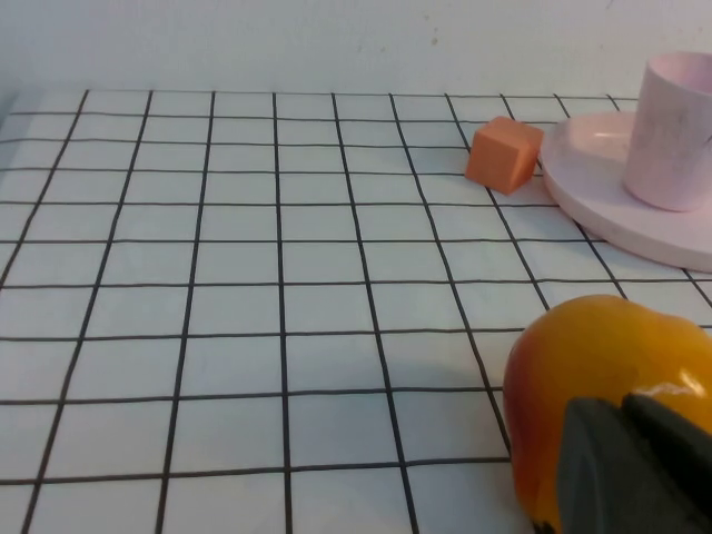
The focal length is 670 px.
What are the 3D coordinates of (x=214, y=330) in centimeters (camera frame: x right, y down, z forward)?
(-7.5, 3.0, 35.0)

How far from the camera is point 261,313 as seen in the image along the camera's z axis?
36.3cm

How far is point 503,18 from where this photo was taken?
568 millimetres

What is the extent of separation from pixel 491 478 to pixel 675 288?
0.193m

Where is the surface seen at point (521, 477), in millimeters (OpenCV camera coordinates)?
(60, 76, 252)

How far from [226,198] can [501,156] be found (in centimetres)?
18.9

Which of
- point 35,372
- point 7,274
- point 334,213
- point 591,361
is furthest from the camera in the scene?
point 334,213

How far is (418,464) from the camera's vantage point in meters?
0.294

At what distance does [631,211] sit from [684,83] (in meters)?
0.093

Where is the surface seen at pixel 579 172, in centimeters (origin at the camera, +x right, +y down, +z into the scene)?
(16.0, -7.3, 49.6)

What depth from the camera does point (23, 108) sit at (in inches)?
20.87

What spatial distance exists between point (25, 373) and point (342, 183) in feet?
0.787

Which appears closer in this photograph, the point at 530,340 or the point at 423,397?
the point at 530,340

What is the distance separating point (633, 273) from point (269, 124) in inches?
11.55

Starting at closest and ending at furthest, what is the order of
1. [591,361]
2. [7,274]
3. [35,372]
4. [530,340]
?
[591,361] → [530,340] → [35,372] → [7,274]

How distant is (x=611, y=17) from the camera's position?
578 millimetres

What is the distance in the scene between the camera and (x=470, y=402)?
324mm

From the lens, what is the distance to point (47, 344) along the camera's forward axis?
335 millimetres

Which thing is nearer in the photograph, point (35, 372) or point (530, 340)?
point (530, 340)

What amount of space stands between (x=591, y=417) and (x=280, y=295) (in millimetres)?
284

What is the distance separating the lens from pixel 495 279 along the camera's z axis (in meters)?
0.401

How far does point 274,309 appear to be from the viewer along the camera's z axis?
36.7cm

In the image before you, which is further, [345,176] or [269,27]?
[269,27]
